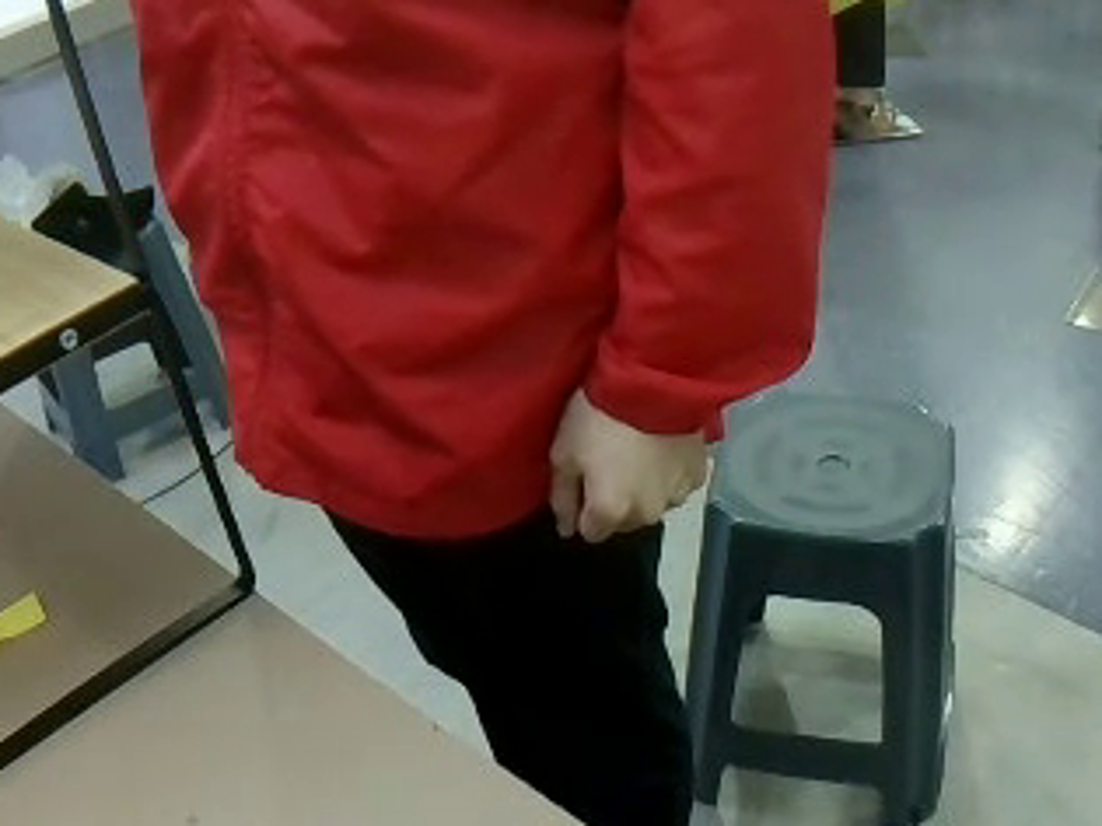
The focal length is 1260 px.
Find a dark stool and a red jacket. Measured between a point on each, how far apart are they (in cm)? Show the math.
Dark stool: at (834, 491), depth ≈ 128.4 cm
Red jacket: at (484, 8), depth ≈ 51.7 cm
Gap in the image plane ≈ 40.2 cm
Depth gap = 128.4 - 51.7 = 76.7 cm
Total distance = √(gap in the image plane² + depth gap²) = √(40.2² + 76.7²) = 86.6 cm
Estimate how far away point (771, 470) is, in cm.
132.9
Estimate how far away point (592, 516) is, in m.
0.633
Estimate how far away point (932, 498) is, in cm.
125.1
